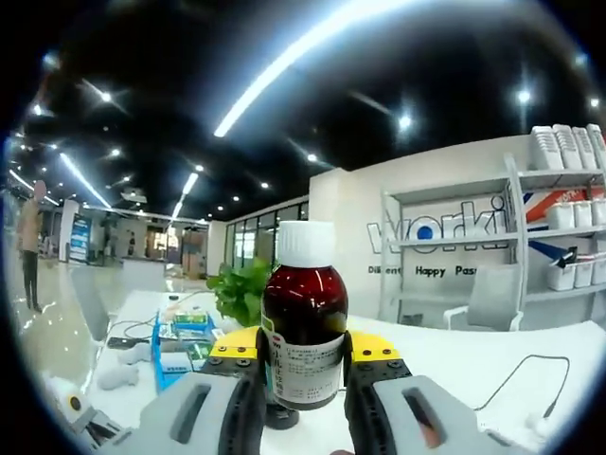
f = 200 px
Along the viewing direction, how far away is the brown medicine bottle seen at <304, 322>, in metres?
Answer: Approximately 0.082 metres
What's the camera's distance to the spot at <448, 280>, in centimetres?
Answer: Approximately 194.2 centimetres
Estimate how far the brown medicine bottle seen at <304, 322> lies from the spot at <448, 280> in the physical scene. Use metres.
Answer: Approximately 2.528 metres
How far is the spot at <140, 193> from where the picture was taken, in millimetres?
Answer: Approximately 4375 millimetres
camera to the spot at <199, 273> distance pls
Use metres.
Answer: Approximately 5.634 metres
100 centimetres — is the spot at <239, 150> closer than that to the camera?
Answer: Nope
